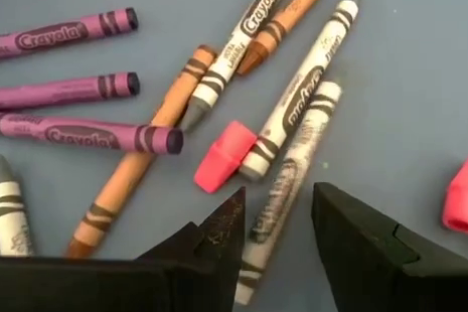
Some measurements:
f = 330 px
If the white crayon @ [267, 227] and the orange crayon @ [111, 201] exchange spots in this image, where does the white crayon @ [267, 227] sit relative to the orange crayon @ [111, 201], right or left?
left
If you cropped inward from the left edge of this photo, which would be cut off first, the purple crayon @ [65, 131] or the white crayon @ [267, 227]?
the purple crayon
